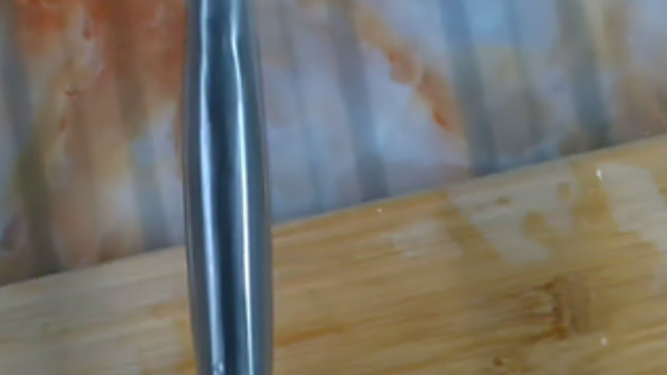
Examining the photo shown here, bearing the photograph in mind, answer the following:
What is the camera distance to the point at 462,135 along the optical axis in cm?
34.4

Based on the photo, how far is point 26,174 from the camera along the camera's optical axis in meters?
0.335

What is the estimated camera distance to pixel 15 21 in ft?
1.108

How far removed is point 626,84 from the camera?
348 mm

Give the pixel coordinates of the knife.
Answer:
(225,191)

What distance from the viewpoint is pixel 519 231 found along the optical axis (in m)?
0.326

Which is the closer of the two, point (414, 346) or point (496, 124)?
point (414, 346)

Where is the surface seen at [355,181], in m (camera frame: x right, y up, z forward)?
(0.008, 0.002, 0.341)

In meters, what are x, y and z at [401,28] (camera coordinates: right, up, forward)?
(0.024, 0.057, 0.345)

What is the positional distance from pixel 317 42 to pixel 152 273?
102mm

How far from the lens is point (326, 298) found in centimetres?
32.1

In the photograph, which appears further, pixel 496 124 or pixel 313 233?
pixel 496 124

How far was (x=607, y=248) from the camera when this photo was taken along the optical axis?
0.327 m

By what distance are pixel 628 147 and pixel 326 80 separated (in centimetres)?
10.5

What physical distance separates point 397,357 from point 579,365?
0.197ft

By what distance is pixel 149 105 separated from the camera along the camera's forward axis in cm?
33.9

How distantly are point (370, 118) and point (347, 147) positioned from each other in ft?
0.044
